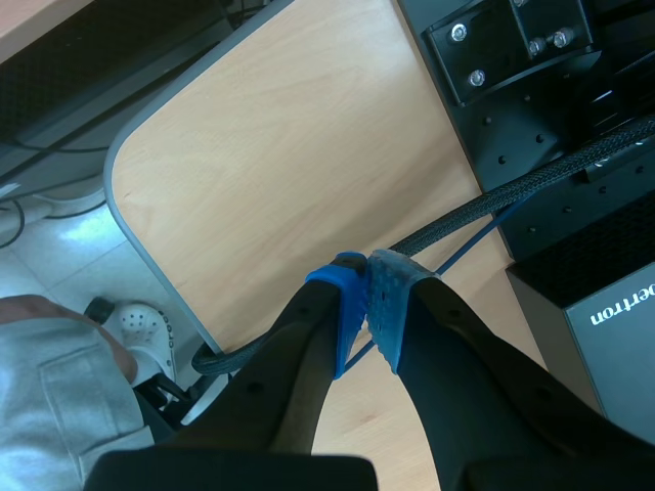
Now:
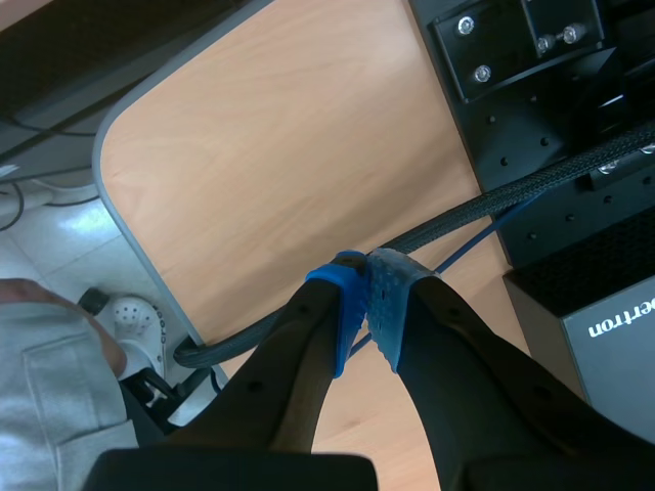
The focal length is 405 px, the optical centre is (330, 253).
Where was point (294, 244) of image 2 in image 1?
[303, 251]
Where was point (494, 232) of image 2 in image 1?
[495, 228]
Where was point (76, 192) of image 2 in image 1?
[74, 204]
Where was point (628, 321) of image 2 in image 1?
[628, 308]
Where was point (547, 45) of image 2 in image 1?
[538, 48]
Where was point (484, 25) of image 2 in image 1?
[476, 31]
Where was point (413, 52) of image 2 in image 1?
[409, 60]
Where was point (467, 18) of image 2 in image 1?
[459, 26]
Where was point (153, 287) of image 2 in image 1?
[159, 294]
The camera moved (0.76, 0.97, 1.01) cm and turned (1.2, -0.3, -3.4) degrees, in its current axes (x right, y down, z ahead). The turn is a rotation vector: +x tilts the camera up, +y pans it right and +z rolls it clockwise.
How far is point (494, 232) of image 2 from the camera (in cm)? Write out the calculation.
In image 1: (495, 228)
Lens distortion: small
With the camera's turn undone = (495, 228) rotated by (-1.2, 0.3, 3.4) degrees = (498, 246)
Disparity in y = 246 − 232 = 14 px
Pixels from centre = 246 − 253 = -7 px
Depth = (focal length × move down − pixels from centre × move ahead) / disparity = (405 × 0.97 − (-7) × 1.01) / 14 = (392.85 − (-7.07)) / 14 = 399.92 / 14 = 28.6 cm
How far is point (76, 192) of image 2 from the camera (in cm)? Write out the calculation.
In image 1: (74, 204)
Lens distortion: small
With the camera's turn undone = (74, 204) rotated by (-1.2, 0.3, 3.4) degrees = (81, 198)
Disparity in y = 198 − 192 = 6 px, too small to triangulate
Depth ≈ 95.0 cm
